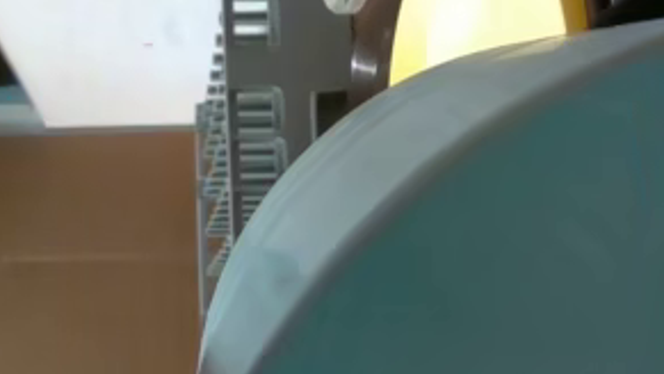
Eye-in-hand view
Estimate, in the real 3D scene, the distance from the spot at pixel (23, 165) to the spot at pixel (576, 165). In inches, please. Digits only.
46.1
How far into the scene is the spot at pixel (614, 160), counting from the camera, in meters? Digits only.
0.129
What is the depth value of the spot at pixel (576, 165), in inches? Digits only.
5.0
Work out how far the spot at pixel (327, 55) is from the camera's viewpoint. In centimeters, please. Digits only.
58.3
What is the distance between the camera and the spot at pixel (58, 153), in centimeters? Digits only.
117.9
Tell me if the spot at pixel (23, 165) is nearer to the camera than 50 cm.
no
